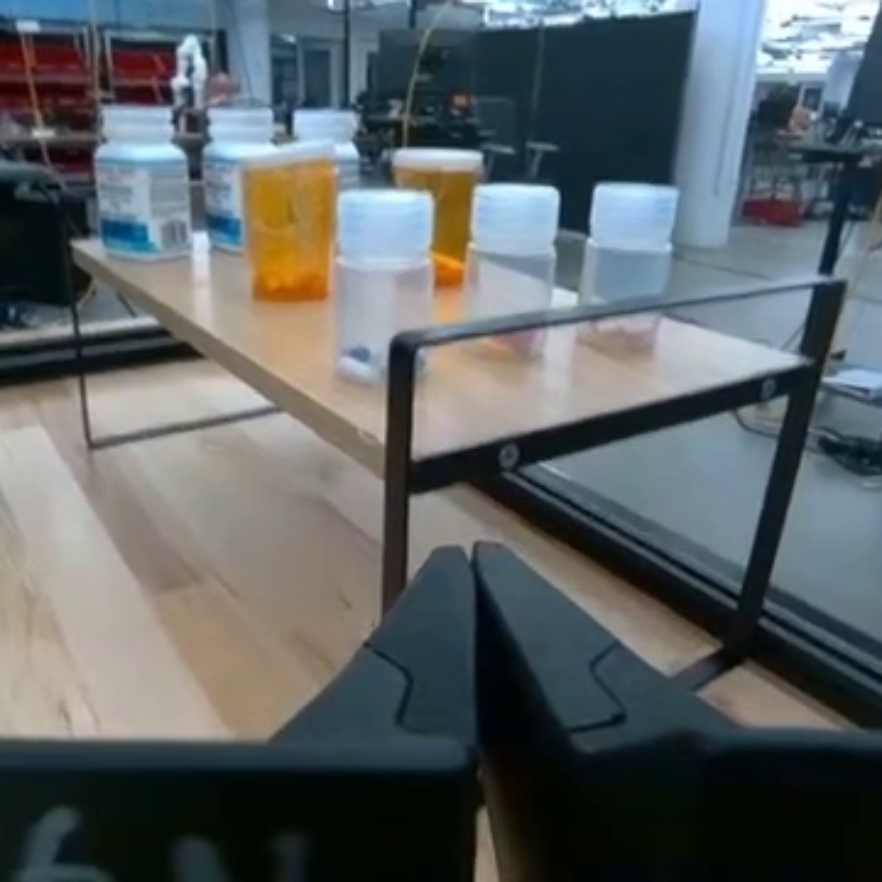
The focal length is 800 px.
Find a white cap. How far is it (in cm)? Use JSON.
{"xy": [513, 209], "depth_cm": 29.3}
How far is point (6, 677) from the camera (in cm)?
34.6
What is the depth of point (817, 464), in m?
2.103
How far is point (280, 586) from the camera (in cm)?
41.6
